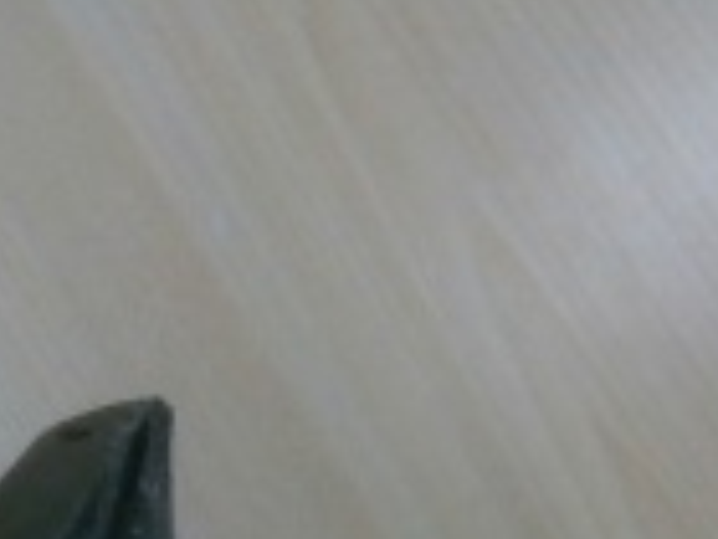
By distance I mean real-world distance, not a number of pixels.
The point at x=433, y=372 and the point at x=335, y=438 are 0.029 metres apart.
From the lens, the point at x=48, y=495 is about 0.081 metres away.
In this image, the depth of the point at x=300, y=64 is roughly 0.240 metres.
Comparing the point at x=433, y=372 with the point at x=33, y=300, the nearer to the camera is the point at x=33, y=300.
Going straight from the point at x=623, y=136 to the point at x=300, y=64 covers 0.093 metres.
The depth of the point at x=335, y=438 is 0.202 metres.
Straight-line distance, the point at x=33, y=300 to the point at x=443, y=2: 0.134 metres.
